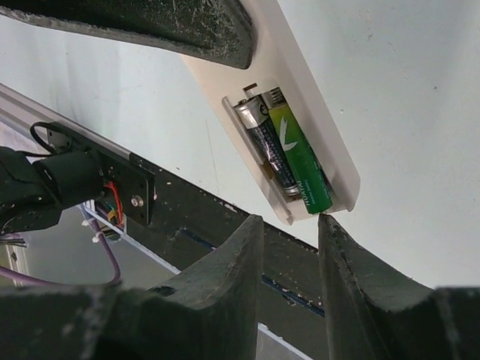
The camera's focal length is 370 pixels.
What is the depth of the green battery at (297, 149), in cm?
13.7
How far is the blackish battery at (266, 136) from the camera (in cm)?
14.5
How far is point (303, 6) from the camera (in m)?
0.26
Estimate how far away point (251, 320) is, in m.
0.10
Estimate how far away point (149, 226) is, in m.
0.44
